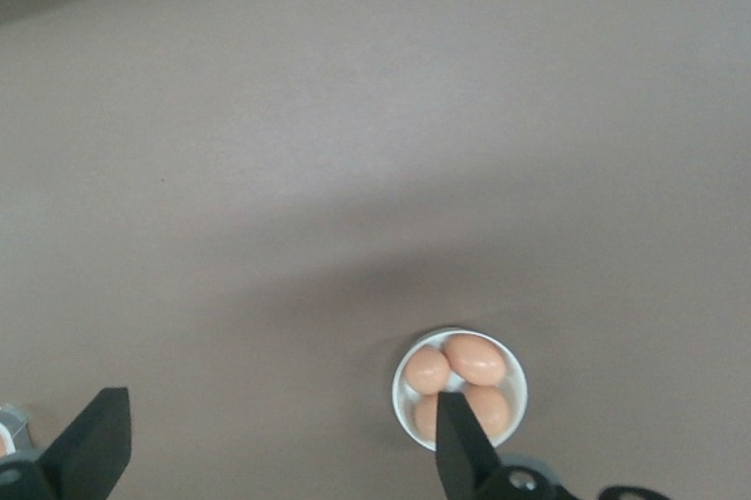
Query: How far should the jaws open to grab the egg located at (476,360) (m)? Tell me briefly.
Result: The true width of the egg located at (476,360) is 0.057 m.
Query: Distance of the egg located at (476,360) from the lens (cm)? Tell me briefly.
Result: The egg located at (476,360) lies at roughly 47.2 cm from the camera.
